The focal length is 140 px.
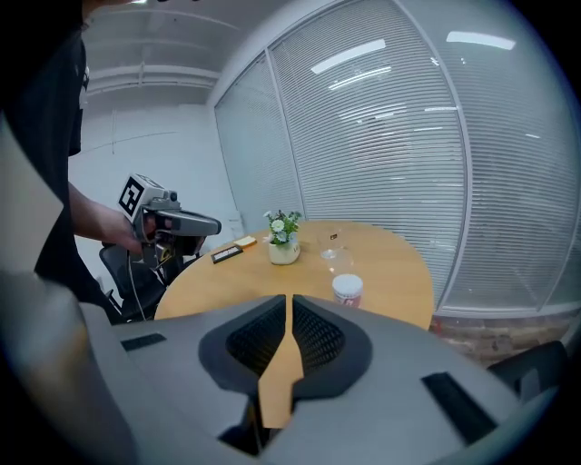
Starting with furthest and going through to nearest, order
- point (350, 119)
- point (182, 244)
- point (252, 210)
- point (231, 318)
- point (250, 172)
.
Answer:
point (252, 210)
point (250, 172)
point (350, 119)
point (182, 244)
point (231, 318)

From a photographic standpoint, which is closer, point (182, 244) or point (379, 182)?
point (182, 244)

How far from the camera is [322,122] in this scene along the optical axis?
764 millimetres

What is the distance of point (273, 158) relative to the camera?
3.694ft

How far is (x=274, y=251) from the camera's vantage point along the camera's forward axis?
0.474m

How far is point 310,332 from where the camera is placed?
0.077 metres

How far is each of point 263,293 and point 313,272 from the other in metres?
0.159

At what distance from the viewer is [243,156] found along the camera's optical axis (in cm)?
135.2

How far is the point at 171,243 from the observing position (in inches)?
8.21

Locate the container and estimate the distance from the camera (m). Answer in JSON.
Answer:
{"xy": [346, 289], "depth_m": 0.218}

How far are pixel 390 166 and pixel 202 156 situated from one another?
203.6cm

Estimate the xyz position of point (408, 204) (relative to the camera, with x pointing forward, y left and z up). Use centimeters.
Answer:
(63.2, -67.1, 14.0)

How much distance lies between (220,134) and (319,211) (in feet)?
5.499

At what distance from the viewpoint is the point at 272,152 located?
1106 millimetres

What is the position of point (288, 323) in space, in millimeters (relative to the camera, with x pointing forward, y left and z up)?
(248, 6, -193)

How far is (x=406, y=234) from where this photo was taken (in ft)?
2.266

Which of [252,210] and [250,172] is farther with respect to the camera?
[252,210]

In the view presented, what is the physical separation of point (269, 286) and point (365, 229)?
1.804 feet
